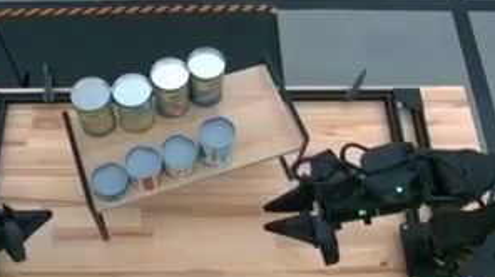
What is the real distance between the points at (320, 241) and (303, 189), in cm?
12.2
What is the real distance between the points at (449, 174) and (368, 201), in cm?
10.4
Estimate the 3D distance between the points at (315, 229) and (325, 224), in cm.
1.4
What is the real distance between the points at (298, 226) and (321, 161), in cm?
10.0
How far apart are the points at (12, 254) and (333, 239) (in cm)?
46.0
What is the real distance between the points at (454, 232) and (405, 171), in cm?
33.7
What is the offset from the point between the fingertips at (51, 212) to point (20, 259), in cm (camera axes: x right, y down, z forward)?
-1.6, 6.2, -11.1
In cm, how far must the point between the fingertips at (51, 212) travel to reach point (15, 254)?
13.0
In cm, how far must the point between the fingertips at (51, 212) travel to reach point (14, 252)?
13.1
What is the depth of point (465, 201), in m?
0.679
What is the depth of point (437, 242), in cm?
92.5
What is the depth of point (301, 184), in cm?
77.2
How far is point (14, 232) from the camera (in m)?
0.781
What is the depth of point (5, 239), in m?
0.781
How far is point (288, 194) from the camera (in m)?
0.784
